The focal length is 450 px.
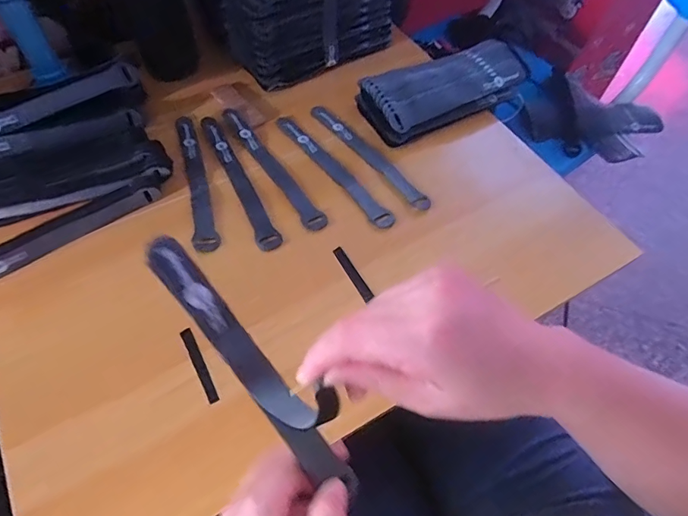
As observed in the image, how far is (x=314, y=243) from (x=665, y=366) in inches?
37.50

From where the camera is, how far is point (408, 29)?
119.4 centimetres

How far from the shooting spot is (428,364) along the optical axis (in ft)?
0.653

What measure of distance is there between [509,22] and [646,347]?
0.988 metres

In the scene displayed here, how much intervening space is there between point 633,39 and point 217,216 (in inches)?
55.98

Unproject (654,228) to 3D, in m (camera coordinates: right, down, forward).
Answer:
(0.833, -0.078, 1.217)

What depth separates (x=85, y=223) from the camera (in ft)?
1.524

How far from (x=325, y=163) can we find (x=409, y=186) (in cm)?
10.1

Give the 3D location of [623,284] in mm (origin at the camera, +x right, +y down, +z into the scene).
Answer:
(686, 66, 1114)

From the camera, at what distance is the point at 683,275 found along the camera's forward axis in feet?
3.872

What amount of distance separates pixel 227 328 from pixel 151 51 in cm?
50.5

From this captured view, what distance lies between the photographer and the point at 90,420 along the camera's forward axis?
0.400 m

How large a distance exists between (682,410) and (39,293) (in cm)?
51.7

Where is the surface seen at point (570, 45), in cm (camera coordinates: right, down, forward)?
(61.2, -57.6, 122.7)

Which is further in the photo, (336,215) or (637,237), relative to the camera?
(637,237)

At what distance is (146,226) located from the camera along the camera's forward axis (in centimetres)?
46.3

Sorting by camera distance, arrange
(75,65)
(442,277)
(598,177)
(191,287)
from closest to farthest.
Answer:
(442,277) → (191,287) → (75,65) → (598,177)

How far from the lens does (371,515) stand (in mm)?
437

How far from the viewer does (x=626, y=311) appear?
106.0 cm

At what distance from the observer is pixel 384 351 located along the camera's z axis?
0.204 m

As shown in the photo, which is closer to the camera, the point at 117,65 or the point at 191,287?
the point at 191,287

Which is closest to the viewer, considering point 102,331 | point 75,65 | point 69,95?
point 102,331

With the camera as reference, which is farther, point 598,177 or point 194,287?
point 598,177
